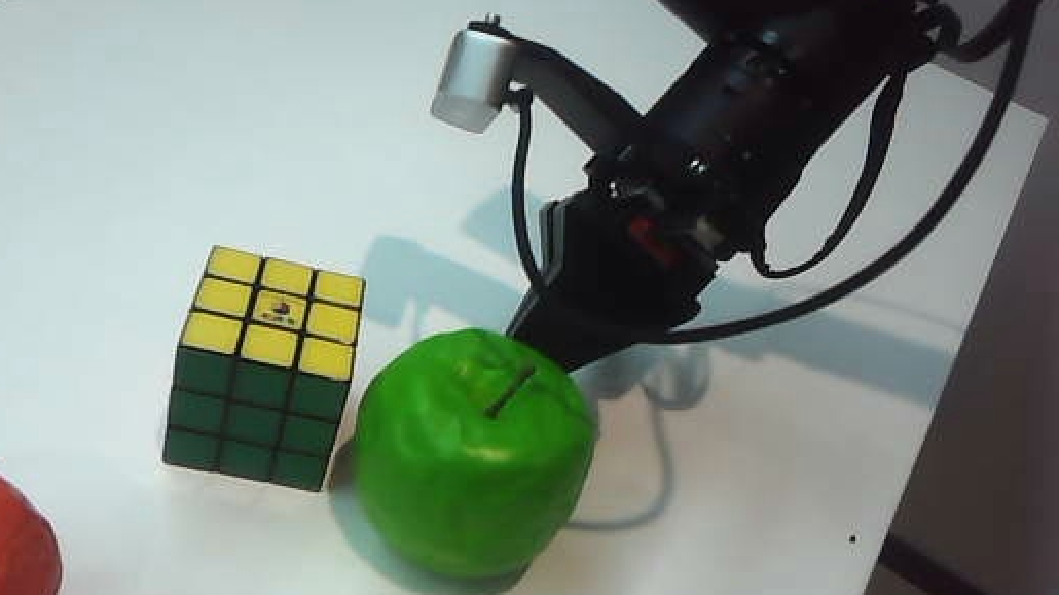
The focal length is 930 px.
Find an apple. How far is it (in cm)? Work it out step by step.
Pixel: (476, 433)
Opposite edges: (423, 565), (513, 339)
Apparent span = √((513 - 423)² + (565 - 339)²) = 243 px
Actual span ≈ 8.1 cm
Distance = focal length × actual span / apparent span = 930 × 8.1 / 243 = 31.0 cm
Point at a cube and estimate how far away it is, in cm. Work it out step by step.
Pixel: (266, 346)
Opposite edges: (239, 475), (287, 260)
Apparent span = √((287 - 239)² + (475 - 260)²) = 220 px
Actual span ≈ 7.8 cm
Distance = focal length × actual span / apparent span = 930 × 7.8 / 220 = 33.0 cm
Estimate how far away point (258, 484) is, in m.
0.334
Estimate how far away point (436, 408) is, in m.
0.293
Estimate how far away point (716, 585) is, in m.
0.354
